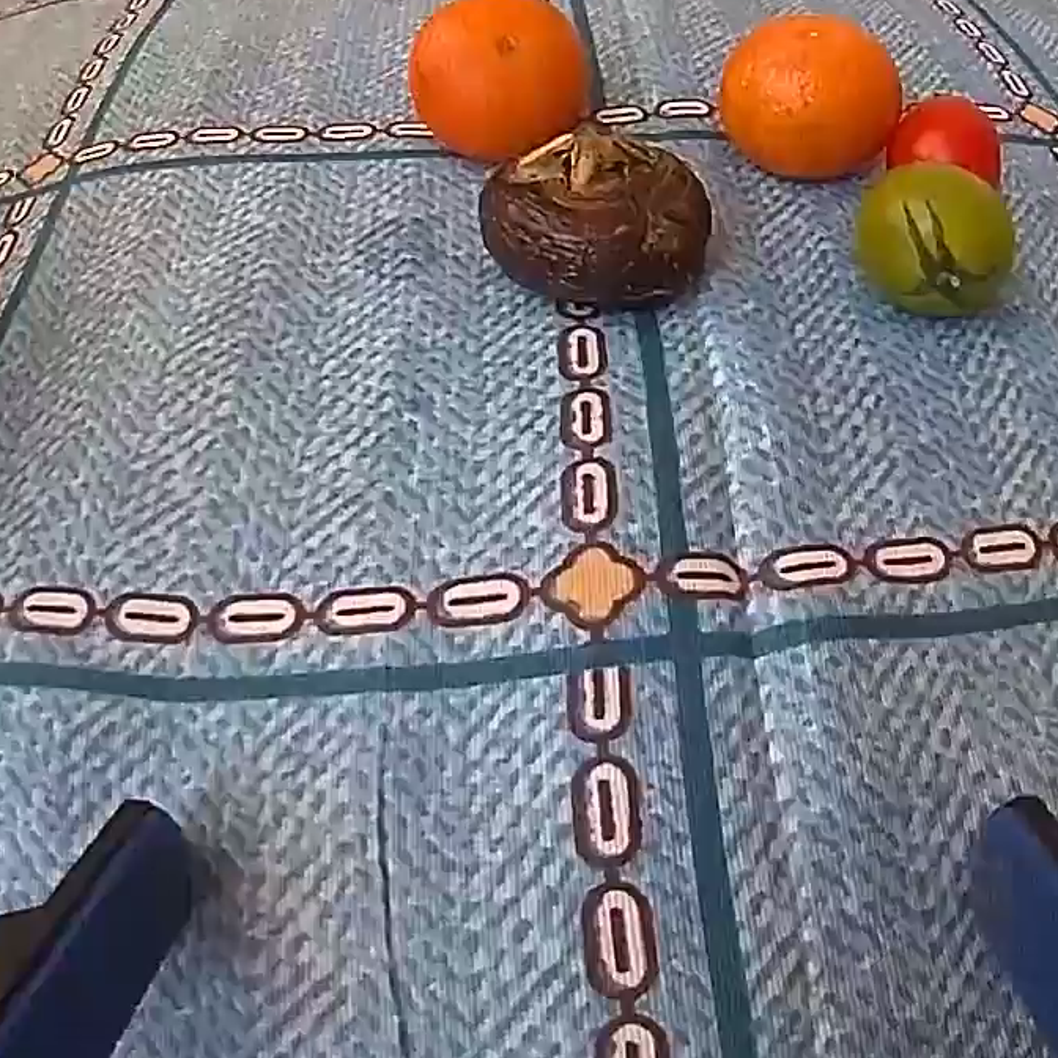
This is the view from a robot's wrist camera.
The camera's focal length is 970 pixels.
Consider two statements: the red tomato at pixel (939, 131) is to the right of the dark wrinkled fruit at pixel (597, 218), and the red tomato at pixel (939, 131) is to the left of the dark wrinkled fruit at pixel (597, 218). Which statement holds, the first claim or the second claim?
the first claim
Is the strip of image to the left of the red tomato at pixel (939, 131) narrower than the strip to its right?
no
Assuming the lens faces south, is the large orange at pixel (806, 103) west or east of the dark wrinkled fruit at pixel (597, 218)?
west
